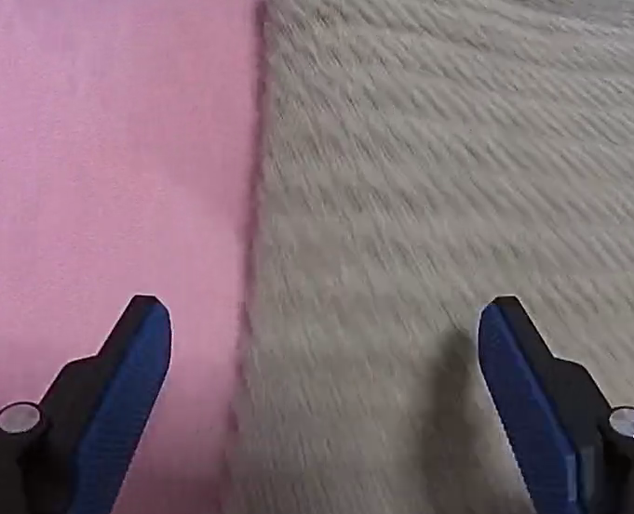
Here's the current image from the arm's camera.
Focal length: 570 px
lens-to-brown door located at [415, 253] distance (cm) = not found
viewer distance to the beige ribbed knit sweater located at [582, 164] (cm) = 15.0
